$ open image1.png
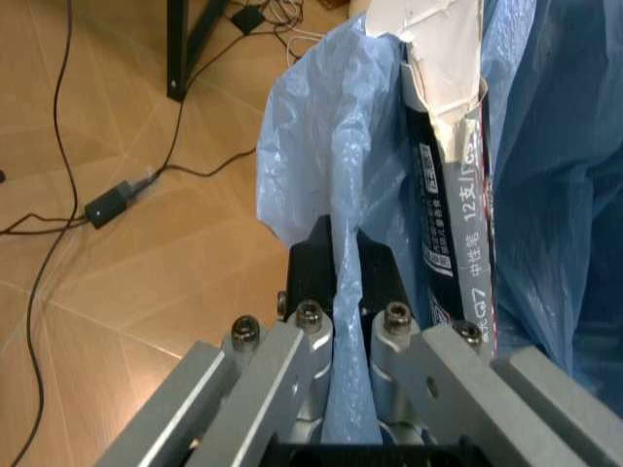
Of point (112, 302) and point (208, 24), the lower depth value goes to point (112, 302).
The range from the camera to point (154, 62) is 118.4 centimeters.
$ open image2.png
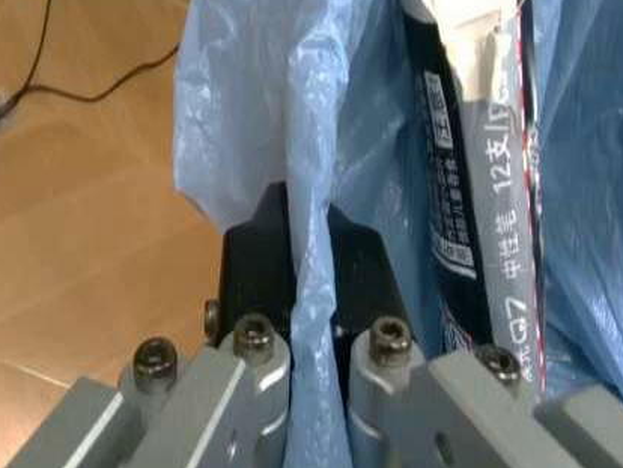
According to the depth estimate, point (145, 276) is 90.8 centimeters from the camera.
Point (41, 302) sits 80.7 centimeters from the camera.
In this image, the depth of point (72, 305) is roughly 82.9 centimeters.
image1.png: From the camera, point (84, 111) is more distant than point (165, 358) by 19.7 centimeters.
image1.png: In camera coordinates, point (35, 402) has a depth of 68.2 centimeters.
